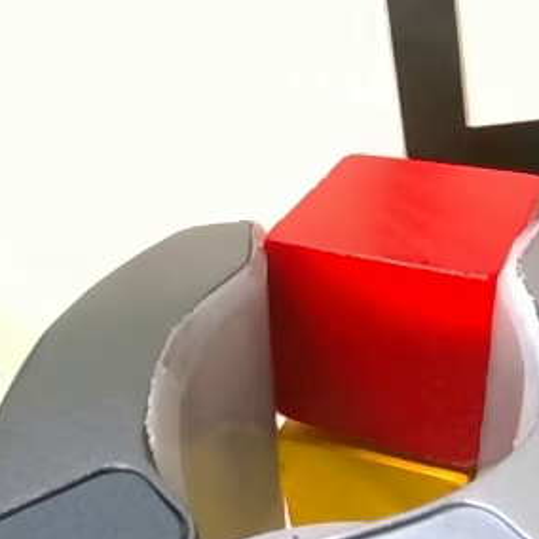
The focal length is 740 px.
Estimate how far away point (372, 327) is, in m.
0.116
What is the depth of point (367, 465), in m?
0.128
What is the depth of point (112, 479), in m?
0.074
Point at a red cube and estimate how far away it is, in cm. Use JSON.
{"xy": [414, 336], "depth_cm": 11.3}
